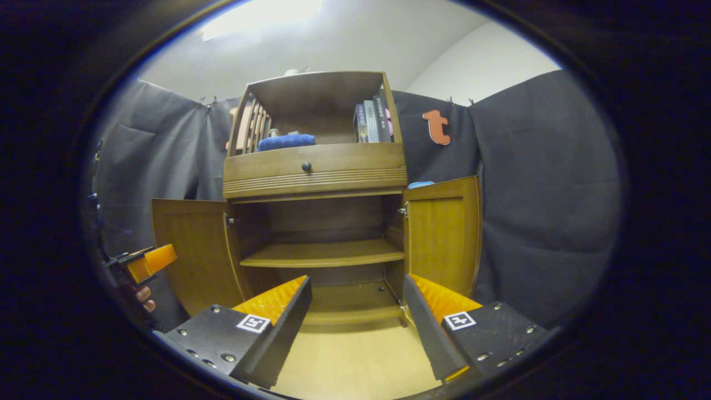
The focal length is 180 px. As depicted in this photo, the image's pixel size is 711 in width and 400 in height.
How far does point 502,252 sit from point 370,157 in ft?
3.284

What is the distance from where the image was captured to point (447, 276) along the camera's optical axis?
0.967ft

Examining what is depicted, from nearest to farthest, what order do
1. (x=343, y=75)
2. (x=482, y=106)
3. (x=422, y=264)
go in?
(x=422, y=264) < (x=343, y=75) < (x=482, y=106)

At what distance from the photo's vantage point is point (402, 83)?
1.990 metres

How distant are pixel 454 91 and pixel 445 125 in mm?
712

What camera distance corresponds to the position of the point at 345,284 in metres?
0.874

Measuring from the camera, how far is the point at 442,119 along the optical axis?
96.1 cm

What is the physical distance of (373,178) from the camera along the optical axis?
0.469m

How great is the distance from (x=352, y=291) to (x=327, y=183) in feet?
2.166

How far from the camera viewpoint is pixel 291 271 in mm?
852

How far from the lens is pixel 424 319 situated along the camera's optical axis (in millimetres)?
85

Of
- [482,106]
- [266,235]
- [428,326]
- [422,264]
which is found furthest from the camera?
[482,106]

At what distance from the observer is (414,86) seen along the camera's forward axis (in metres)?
1.830

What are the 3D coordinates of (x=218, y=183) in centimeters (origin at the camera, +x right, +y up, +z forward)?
(-69.6, 11.9, 69.6)

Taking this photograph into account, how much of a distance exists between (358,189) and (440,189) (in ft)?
0.722

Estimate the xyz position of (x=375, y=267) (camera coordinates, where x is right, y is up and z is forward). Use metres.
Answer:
(0.104, -0.380, 0.889)

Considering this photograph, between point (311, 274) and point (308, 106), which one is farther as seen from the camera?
point (311, 274)

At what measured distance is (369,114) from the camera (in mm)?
608

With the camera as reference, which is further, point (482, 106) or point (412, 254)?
point (482, 106)

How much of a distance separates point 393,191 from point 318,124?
0.648 m

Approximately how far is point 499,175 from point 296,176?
1.099 meters

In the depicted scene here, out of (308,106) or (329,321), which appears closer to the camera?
(329,321)

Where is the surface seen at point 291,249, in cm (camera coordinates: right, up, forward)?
(-25.6, -20.3, 65.1)
